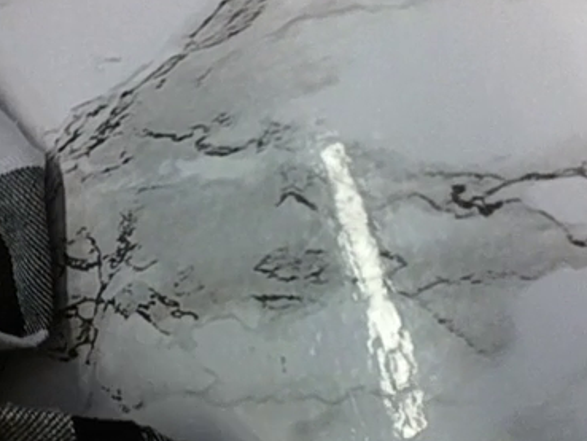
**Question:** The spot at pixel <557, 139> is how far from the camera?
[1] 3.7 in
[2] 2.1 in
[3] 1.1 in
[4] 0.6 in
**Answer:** 1

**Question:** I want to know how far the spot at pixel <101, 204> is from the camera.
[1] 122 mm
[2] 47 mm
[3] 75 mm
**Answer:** 1

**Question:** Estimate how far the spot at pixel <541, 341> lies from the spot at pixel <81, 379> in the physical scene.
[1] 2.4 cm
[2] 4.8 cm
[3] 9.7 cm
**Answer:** 3

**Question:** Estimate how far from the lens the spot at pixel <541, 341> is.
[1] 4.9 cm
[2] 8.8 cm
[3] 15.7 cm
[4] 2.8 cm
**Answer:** 2

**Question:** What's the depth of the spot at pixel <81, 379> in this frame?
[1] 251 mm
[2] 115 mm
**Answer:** 2

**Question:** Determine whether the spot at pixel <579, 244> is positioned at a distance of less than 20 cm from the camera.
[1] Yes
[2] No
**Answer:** 1

